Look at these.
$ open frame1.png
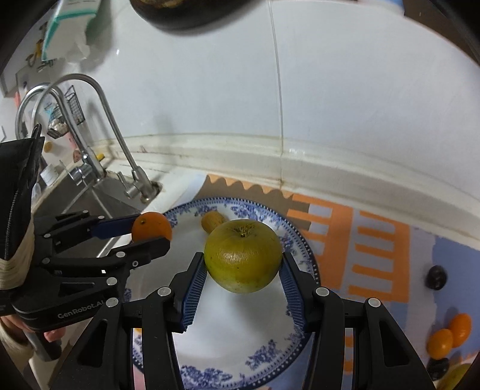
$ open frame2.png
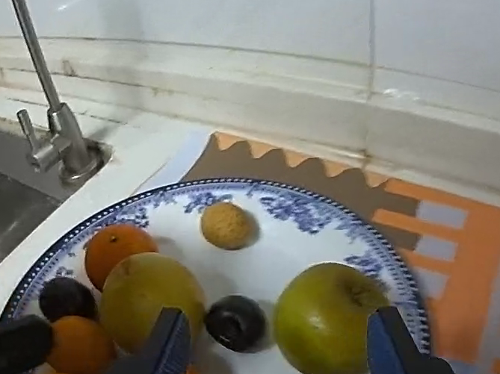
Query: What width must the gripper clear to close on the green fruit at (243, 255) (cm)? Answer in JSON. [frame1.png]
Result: {"result_cm": 4.7}
